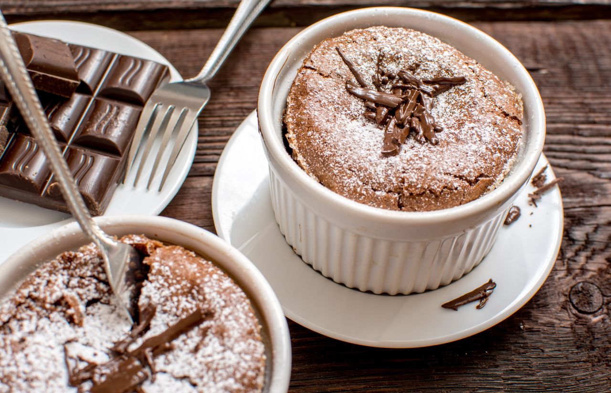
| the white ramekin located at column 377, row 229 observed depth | 25.2 cm |
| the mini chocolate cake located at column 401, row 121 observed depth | 26.6 cm |
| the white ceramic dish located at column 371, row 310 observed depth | 28.1 cm |
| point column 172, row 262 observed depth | 23.8 cm |
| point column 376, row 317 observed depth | 27.8 cm |
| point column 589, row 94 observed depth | 35.2 cm |
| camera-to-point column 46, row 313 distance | 23.1 cm |
